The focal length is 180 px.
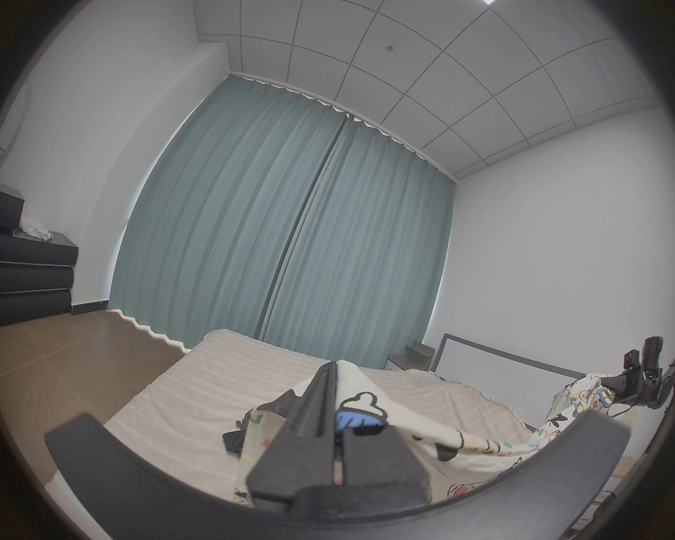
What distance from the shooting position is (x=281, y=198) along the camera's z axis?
1.487 metres

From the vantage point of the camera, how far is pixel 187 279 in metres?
1.264

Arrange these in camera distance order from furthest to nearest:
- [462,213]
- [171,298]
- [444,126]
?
[462,213] > [444,126] > [171,298]

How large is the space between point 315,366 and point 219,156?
76.81 inches

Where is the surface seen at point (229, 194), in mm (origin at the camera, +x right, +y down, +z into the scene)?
(-931, -651, 1368)

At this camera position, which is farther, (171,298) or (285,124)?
(285,124)

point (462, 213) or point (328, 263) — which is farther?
point (462, 213)

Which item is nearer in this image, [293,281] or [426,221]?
[293,281]

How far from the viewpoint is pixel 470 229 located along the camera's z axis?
5.832 feet

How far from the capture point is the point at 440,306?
1882mm

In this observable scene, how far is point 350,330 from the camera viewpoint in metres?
1.646

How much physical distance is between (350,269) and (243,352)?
1.101 metres

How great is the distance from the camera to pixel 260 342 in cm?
118.4

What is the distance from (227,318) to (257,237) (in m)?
0.723

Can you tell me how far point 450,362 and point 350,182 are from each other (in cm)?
201.1

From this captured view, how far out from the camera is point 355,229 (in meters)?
1.687

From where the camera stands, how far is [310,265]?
155.8 cm

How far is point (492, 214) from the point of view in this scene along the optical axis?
59.83 inches

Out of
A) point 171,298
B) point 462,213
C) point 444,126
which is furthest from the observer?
point 462,213

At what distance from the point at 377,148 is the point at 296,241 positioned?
1430mm

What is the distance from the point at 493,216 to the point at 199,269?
2852mm

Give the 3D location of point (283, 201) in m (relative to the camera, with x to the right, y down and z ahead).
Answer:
(-0.465, -0.594, 1.495)

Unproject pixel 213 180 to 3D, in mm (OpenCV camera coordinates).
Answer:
(-1095, -789, 1326)
